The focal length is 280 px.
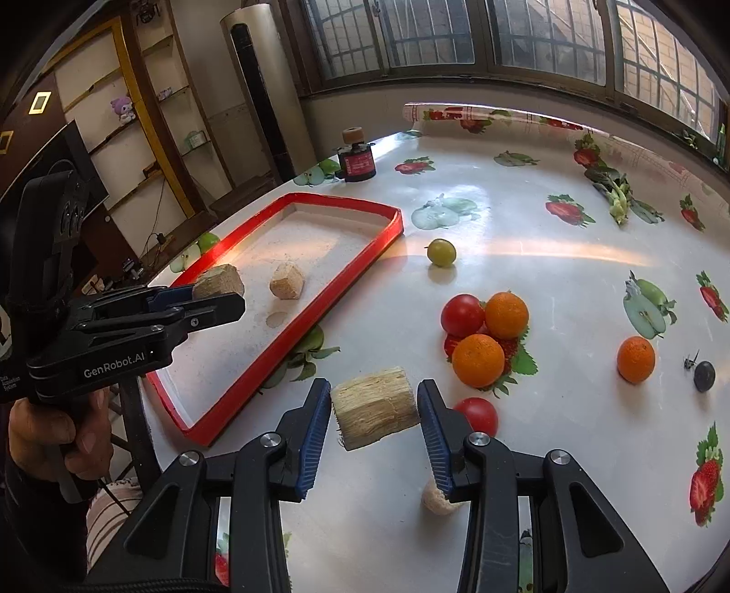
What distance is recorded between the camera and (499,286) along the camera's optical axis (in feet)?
0.767

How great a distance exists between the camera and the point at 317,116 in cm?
169.9

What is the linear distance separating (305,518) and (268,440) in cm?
11.6

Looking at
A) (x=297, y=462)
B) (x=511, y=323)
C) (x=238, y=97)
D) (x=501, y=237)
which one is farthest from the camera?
(x=238, y=97)

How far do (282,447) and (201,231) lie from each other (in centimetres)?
188.7

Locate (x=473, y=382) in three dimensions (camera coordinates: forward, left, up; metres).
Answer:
(0.170, -0.065, -0.044)

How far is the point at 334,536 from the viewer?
13.2cm

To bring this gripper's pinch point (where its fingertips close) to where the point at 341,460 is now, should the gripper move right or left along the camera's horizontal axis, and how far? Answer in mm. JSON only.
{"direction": "left", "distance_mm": 21}

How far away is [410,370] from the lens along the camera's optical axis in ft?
0.659

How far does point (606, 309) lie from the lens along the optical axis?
0.193m

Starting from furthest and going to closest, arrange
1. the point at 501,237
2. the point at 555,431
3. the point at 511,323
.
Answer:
the point at 501,237
the point at 511,323
the point at 555,431

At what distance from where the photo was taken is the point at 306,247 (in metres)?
0.323

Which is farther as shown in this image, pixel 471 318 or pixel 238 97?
pixel 238 97

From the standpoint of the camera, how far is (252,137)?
1700 mm

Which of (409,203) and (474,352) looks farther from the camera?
(409,203)

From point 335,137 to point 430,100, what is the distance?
34.29 inches

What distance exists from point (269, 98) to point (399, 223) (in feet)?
6.054

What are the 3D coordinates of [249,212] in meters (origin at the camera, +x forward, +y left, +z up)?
(0.404, 0.200, 0.165)

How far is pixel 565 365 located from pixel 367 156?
0.411 metres

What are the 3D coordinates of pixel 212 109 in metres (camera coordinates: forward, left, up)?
(1.416, 1.186, 1.520)

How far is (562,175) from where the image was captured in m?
0.365

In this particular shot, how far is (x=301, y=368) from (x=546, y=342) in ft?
0.647

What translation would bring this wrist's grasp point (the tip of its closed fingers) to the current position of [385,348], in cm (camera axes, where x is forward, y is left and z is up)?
(8.7, -0.9, 1.0)

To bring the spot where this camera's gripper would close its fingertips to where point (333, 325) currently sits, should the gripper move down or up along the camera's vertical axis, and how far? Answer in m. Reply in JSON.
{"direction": "up", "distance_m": 0.026}

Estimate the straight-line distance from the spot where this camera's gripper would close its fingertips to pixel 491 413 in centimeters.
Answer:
7.3

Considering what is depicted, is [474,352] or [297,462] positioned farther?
[474,352]

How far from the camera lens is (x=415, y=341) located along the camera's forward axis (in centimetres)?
21.6
